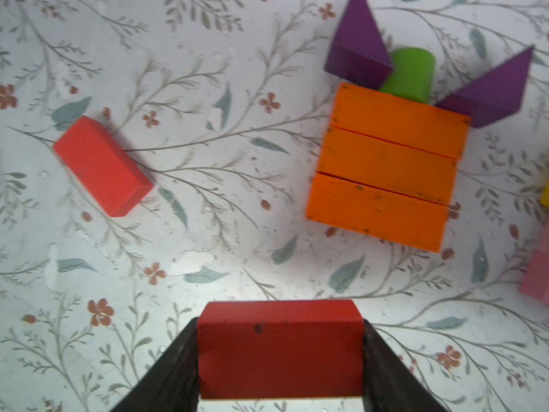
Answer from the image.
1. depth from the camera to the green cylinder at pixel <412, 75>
147 mm.
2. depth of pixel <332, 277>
163 mm.
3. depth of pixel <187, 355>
79 mm.
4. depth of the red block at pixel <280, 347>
83 mm.
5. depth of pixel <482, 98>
133 mm.
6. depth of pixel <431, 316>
160 mm.
